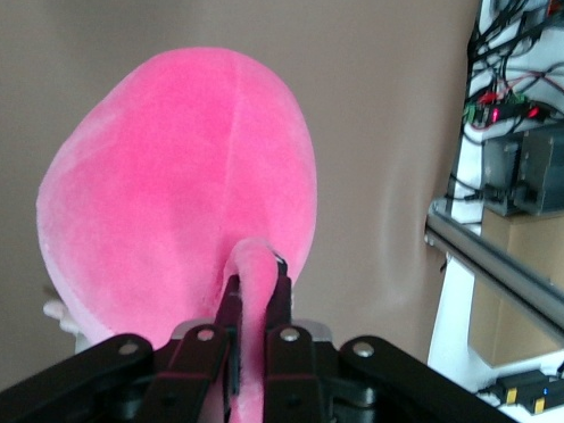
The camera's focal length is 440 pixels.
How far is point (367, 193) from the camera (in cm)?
69.3
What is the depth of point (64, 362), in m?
0.105
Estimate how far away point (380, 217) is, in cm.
71.0
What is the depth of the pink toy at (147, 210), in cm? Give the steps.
Real size ≈ 12.3 cm
Endpoints: (43, 180), (305, 256)
Size in pixels = sqrt((305 - 43)^2 + (256 - 180)^2) = 273 px
Distance = focal length * real size / size in pixels = 440 * 12.3 / 273 = 19.8 cm
